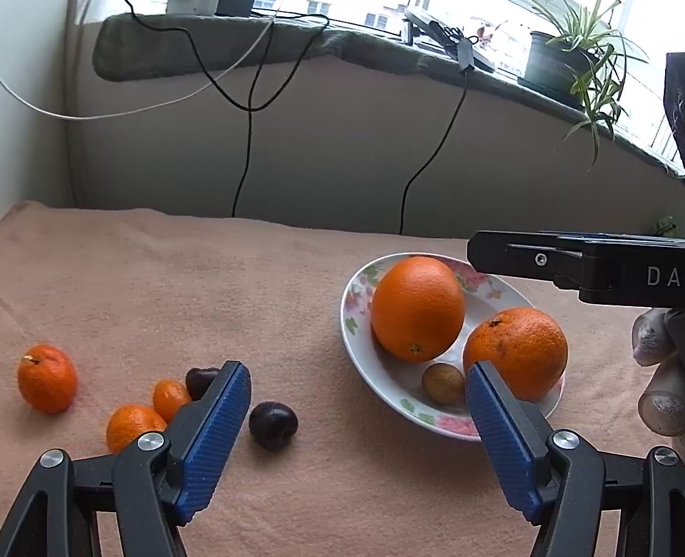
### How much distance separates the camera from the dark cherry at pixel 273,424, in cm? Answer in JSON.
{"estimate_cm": 18.5}

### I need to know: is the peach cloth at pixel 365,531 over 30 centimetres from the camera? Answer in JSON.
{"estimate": false}

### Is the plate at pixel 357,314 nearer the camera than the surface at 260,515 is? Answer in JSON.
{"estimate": false}

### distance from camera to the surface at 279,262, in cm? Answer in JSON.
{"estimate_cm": 31.7}

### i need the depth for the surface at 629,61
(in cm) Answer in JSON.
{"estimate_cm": 107.7}

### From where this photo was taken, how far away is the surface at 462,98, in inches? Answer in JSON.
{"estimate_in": 16.9}

